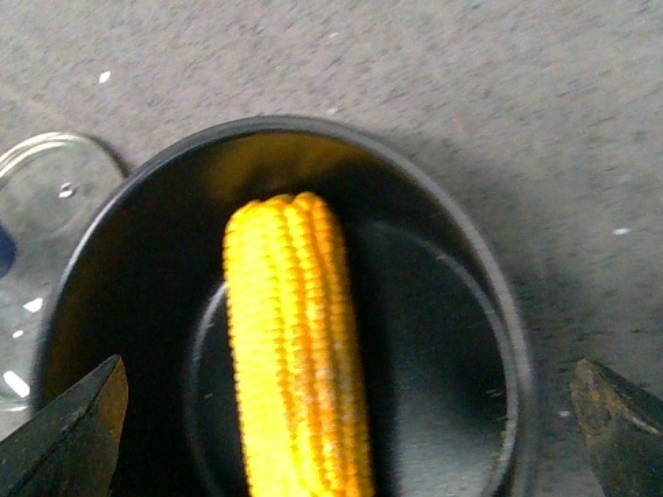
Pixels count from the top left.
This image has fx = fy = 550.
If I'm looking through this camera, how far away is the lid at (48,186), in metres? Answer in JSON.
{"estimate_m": 0.343}
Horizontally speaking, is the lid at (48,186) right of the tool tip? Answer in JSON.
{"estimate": false}
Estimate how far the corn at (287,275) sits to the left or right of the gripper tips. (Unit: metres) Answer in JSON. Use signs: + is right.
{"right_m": -0.010}
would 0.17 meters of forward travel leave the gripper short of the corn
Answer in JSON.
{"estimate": false}
